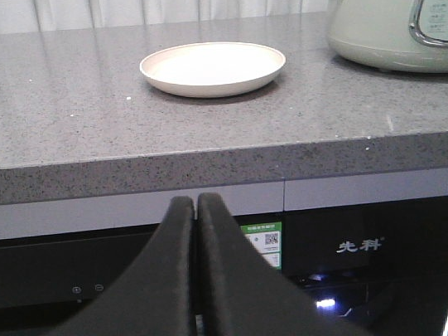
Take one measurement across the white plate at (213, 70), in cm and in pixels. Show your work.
Real span ≈ 18.7 cm
Edges: (140, 70), (280, 70)
Span in the image = 280 − 140 = 140 px
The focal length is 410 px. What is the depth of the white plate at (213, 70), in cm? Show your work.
Distance = focal length × real span ÷ span in the image = 410 × 18.7 ÷ 140 = 54.8 cm
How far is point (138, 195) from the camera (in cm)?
41.0
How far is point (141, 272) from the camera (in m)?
0.08
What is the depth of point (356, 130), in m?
0.41
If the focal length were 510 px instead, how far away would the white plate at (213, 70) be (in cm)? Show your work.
Distance = focal length × real span ÷ span in the image = 510 × 18.7 ÷ 140 = 68.1 cm
